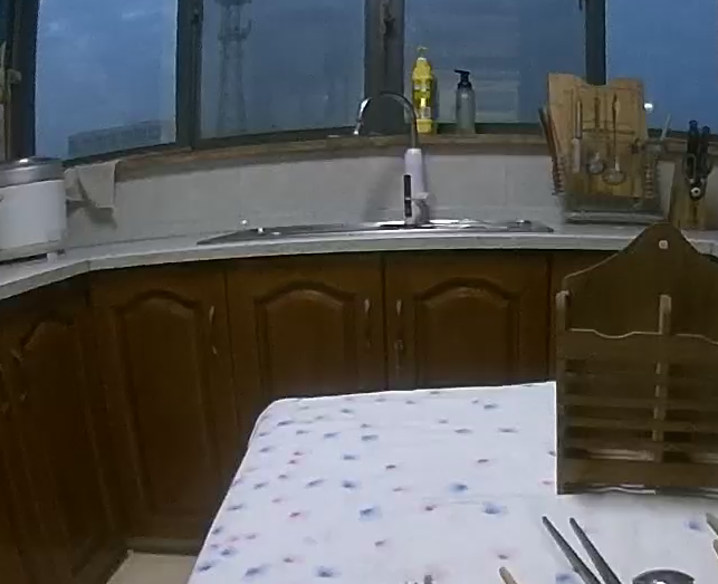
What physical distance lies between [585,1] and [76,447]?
1836mm

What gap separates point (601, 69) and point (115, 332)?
1522 mm

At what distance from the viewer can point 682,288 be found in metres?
0.413

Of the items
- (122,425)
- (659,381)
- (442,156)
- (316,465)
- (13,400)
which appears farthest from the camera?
(442,156)

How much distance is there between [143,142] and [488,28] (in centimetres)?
112.1

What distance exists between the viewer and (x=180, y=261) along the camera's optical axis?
1.441 metres

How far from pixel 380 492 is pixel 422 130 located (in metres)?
1.623

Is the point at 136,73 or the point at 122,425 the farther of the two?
the point at 136,73

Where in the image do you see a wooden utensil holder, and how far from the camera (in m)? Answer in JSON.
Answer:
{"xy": [662, 379], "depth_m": 0.371}

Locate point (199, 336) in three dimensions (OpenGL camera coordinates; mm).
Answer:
(-345, -88, -1486)

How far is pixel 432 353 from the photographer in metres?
1.404

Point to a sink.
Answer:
[377,227]

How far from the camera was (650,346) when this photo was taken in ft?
1.214

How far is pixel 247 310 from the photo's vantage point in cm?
146.1

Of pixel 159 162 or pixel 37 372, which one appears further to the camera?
pixel 159 162

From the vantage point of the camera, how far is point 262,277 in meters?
1.446

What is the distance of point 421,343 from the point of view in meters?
1.406

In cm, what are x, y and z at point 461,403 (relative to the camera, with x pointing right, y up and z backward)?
(9.2, -10.0, -61.7)

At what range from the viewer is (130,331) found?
1.509 metres
